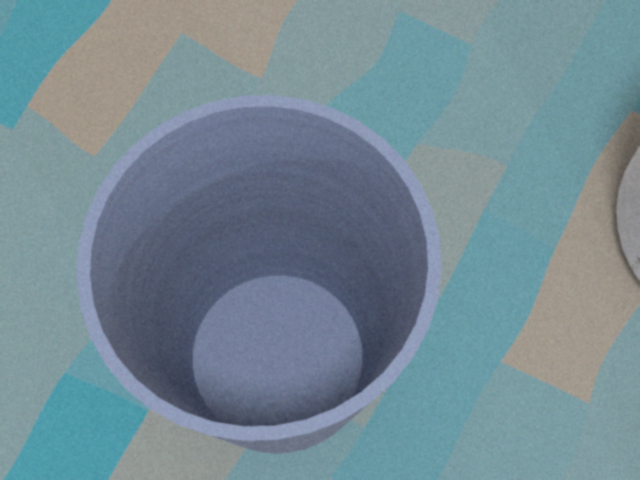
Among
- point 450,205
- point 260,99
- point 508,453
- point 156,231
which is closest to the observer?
point 260,99

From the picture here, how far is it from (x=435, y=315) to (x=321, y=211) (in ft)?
0.209

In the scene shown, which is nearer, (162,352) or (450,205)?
(162,352)

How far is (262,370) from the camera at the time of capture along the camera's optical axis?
33.4cm

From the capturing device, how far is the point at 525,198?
357 mm

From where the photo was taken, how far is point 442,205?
356 millimetres

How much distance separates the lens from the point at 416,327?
0.243 meters

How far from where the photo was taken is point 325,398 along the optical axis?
0.331m

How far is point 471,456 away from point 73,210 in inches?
5.83

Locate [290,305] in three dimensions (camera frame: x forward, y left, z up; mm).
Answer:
(341, 9, -20)

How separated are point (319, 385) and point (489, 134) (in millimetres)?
102

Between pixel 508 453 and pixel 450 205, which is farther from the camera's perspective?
pixel 450 205

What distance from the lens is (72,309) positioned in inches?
13.60

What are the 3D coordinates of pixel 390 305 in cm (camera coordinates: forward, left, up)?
(29.1, -1.9, -1.7)

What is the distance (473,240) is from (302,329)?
62 millimetres

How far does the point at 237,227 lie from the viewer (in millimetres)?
312

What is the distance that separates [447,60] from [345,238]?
0.098 m

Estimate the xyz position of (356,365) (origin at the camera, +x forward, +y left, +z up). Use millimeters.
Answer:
(334, -11, -38)

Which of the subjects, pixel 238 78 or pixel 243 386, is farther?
pixel 238 78

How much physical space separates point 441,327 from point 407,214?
0.090m

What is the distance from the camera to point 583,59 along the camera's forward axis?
1.226 feet

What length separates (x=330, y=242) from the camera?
314 mm

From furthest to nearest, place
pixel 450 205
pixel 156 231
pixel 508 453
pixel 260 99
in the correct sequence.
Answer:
pixel 450 205, pixel 508 453, pixel 156 231, pixel 260 99
